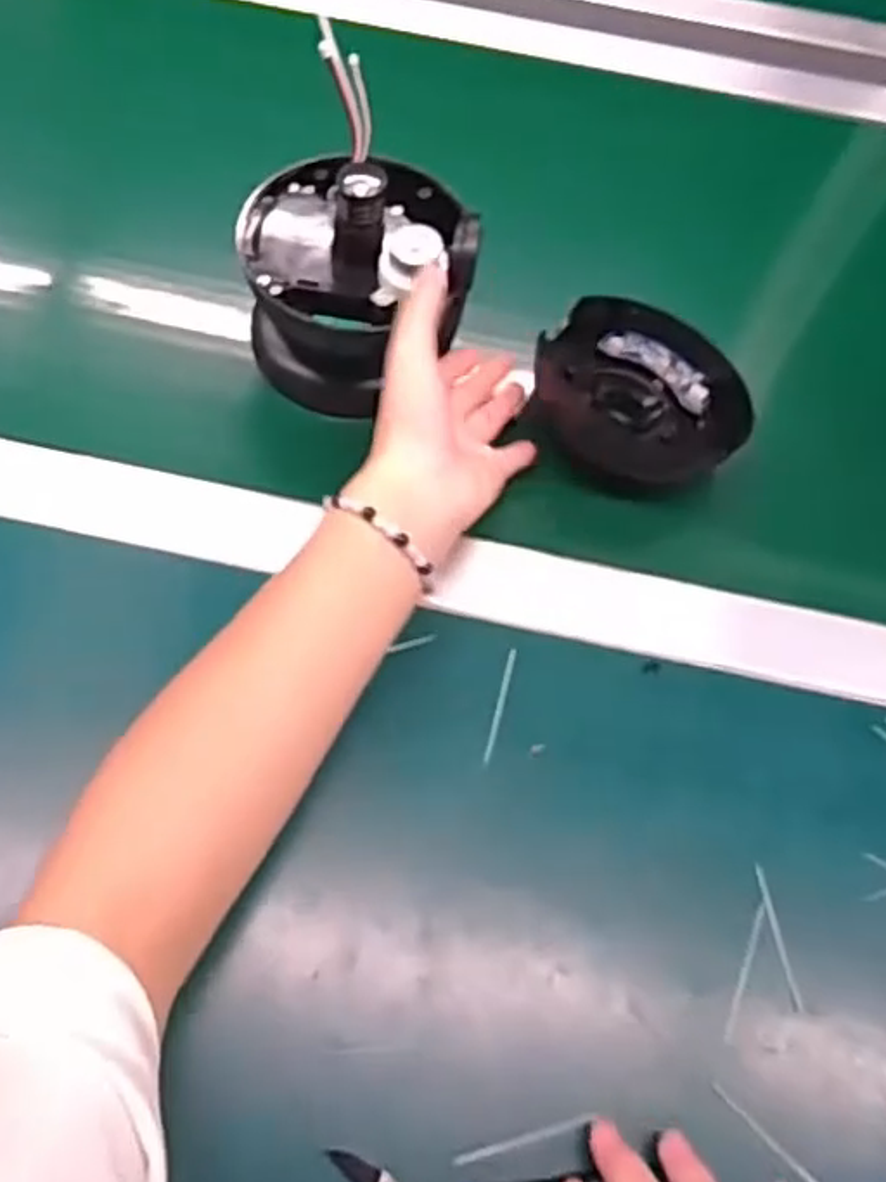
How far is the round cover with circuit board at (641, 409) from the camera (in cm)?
52.2
